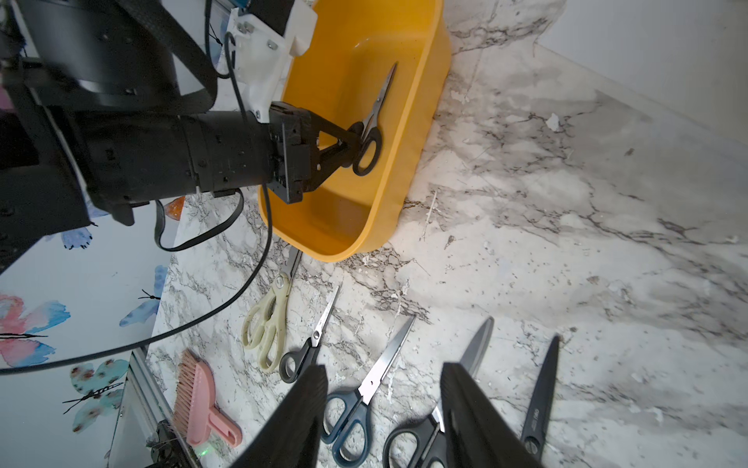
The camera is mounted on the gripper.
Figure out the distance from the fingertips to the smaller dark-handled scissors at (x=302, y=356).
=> 9.8 inches.
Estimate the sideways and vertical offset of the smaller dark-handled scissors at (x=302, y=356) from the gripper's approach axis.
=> Left 3.5 inches / down 6.9 inches.
